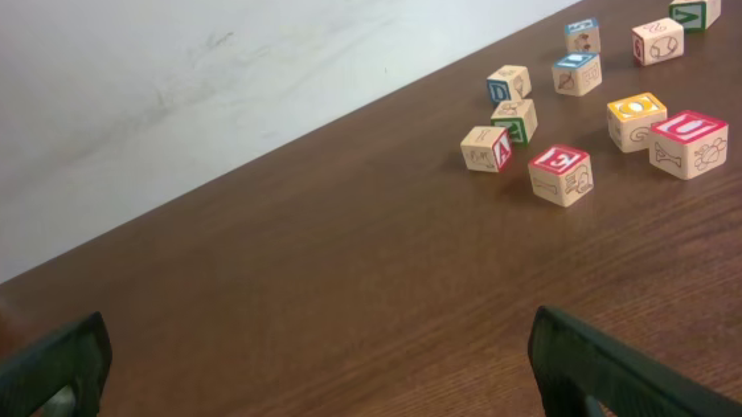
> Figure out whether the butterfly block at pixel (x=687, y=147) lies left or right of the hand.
right
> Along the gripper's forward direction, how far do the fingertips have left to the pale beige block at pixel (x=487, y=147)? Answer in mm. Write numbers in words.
two hundred seventy-five millimetres
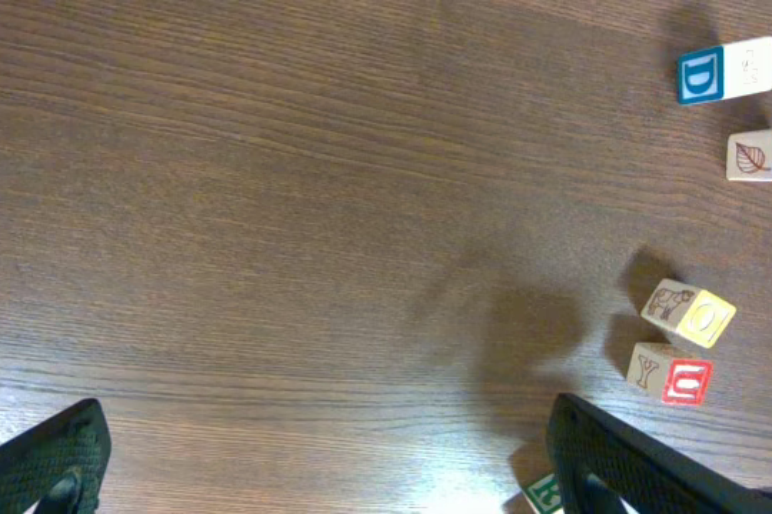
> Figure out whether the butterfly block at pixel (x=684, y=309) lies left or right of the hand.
right
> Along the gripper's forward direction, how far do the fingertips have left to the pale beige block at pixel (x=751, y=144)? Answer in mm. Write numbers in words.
two hundred seventeen millimetres
